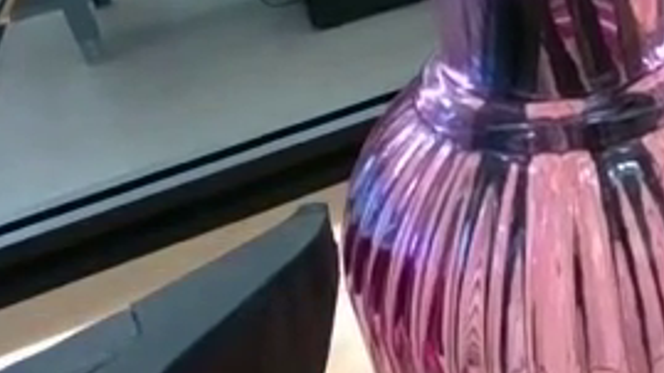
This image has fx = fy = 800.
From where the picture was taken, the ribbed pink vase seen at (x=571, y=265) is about 84 mm away.
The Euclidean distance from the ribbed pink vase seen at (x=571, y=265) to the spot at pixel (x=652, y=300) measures 9 mm.
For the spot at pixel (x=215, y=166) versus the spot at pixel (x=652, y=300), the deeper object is the spot at pixel (x=215, y=166).
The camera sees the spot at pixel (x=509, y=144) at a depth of 88 mm.
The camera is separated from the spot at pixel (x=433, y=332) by 94 mm.
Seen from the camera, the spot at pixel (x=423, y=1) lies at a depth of 2568 mm.
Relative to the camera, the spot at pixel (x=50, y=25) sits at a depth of 3175 mm.
